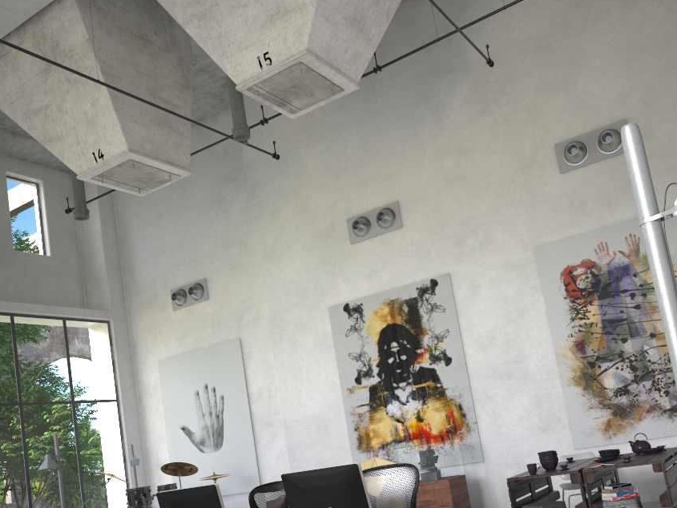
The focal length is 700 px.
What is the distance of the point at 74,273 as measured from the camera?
1599cm

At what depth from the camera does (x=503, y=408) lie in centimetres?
1042

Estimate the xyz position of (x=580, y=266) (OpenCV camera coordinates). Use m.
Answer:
(3.49, 0.18, 10.13)

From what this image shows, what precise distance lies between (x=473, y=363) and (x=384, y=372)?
1.58 metres

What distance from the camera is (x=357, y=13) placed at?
9006 mm

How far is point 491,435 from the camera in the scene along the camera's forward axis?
34.3 ft

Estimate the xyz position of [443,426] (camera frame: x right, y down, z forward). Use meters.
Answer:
(1.66, 2.73, 10.88)

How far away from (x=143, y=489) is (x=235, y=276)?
14.7 ft

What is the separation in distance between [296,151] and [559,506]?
8366 mm

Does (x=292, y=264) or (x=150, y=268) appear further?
(x=150, y=268)

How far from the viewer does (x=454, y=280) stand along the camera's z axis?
36.7ft

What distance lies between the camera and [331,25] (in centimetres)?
874

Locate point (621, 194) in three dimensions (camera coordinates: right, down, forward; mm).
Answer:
(3983, -832, 10009)

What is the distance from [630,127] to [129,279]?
49.4ft

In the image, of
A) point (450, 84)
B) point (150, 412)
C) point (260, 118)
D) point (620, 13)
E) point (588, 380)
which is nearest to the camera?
point (588, 380)

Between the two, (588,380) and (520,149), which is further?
(520,149)

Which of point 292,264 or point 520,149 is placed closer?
point 520,149

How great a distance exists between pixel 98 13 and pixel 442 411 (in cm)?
760

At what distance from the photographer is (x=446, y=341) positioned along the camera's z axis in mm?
11070

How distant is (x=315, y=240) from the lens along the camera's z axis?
12.8 m

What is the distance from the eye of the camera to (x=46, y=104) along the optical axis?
1053cm

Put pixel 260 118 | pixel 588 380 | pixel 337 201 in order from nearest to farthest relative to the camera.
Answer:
pixel 588 380, pixel 337 201, pixel 260 118

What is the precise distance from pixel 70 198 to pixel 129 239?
68.9 inches
